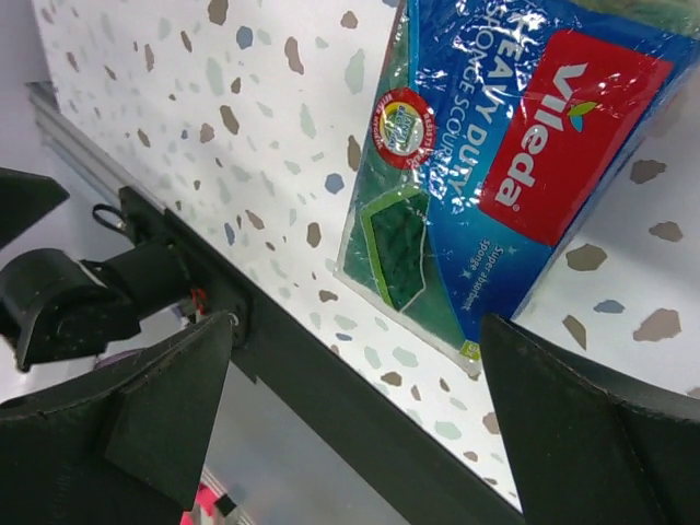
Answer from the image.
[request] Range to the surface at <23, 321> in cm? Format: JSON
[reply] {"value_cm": 30.3}
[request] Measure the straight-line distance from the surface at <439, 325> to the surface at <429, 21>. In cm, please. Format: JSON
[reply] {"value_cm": 10.1}
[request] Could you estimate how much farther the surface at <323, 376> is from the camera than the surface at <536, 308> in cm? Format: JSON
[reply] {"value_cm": 14.7}
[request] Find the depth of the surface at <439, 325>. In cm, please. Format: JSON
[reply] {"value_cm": 16.4}
